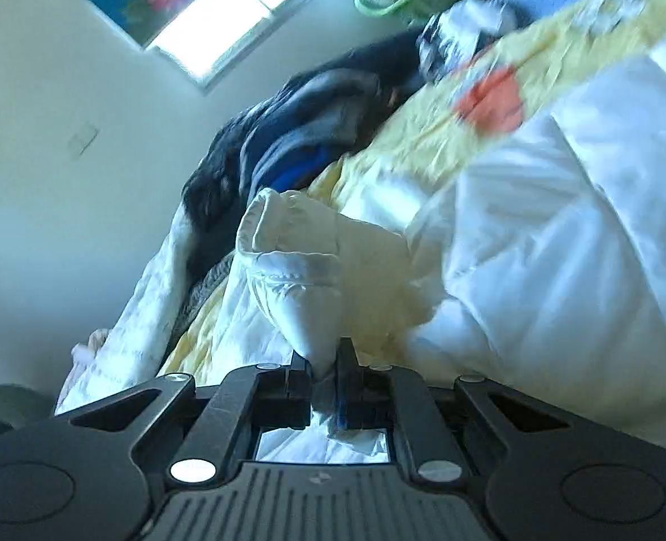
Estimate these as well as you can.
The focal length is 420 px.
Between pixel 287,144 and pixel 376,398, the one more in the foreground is pixel 376,398.
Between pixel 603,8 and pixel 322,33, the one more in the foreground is pixel 603,8.
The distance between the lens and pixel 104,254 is 5.9 feet.
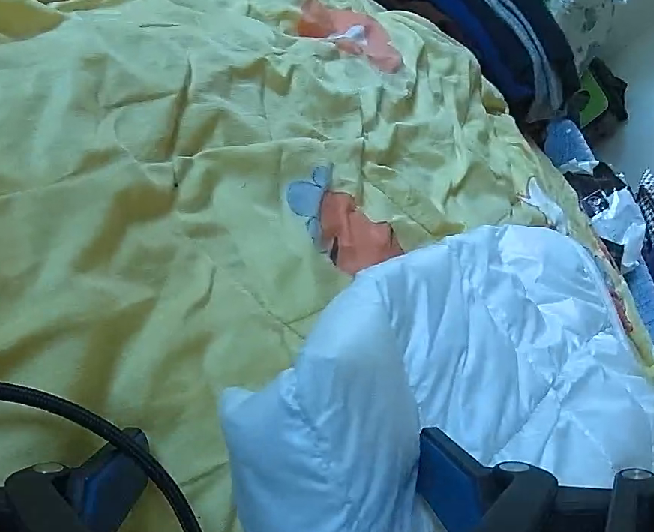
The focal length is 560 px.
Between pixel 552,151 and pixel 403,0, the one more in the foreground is pixel 403,0.
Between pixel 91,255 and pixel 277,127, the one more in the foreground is pixel 91,255.
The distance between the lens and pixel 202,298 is 0.6 feet.
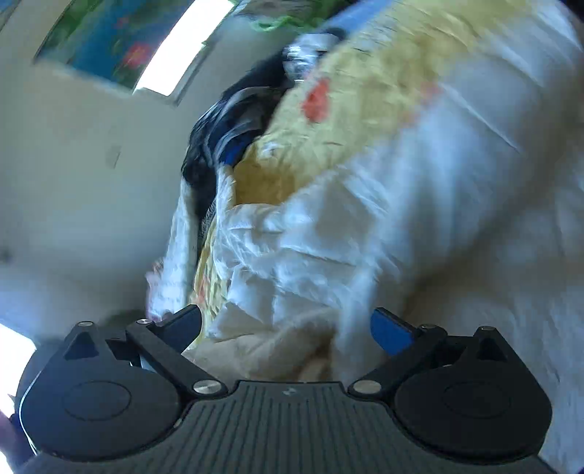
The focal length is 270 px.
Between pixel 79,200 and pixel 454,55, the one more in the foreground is pixel 454,55.
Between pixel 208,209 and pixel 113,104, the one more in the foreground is pixel 208,209.
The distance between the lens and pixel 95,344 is 0.2 feet.
